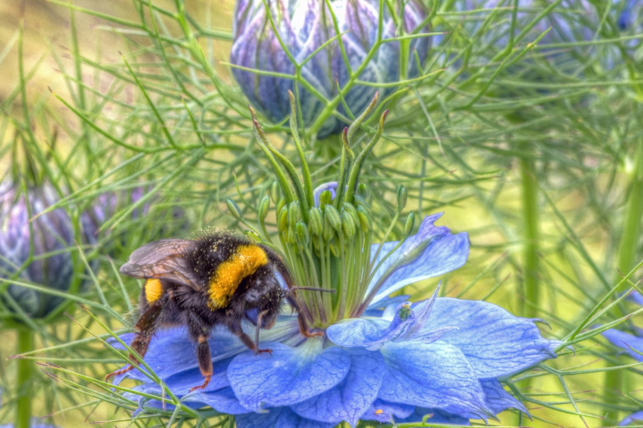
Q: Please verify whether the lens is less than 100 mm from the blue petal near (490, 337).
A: no
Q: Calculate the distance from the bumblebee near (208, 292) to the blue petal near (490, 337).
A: 29 mm
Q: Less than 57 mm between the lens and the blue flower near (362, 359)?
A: no
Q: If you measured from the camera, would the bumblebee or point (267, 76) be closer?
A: the bumblebee
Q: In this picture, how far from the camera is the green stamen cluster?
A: 131 mm
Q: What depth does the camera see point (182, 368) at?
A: 131 mm
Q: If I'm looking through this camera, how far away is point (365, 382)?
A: 123 mm
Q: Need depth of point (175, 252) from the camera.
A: 136 mm
